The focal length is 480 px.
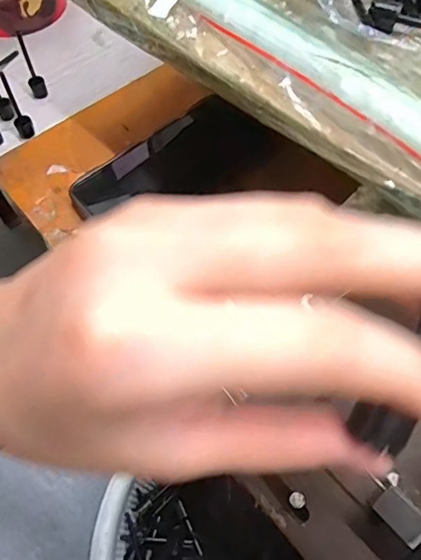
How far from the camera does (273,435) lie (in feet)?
0.401

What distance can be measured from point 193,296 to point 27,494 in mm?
392

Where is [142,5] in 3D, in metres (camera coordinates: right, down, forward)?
(-0.041, -0.165, 0.281)

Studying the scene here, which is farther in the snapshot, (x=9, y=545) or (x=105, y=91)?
(x=105, y=91)

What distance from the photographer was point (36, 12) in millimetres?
480

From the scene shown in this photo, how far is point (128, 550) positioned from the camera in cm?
44.9

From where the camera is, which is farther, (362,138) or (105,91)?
(105,91)

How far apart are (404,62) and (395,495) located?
0.213 metres

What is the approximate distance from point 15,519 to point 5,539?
0.050 ft

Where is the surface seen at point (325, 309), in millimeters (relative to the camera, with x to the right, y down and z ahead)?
(23, 6, 96)

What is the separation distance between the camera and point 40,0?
471 millimetres

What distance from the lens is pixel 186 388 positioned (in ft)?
0.301

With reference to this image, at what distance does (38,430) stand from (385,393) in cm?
7.6

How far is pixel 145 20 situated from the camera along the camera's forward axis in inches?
10.99

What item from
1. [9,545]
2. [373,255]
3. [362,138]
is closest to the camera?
[373,255]

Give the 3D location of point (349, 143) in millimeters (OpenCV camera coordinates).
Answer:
(64, -64, 222)

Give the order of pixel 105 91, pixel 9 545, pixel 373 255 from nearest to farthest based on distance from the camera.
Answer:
1. pixel 373 255
2. pixel 9 545
3. pixel 105 91

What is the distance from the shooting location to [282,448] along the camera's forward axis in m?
0.123

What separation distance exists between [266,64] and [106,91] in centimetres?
25.6

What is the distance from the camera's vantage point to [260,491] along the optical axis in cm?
26.1

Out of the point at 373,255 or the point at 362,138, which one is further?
the point at 362,138

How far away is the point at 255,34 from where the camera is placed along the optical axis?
9.74 inches

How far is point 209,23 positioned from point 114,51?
0.245m
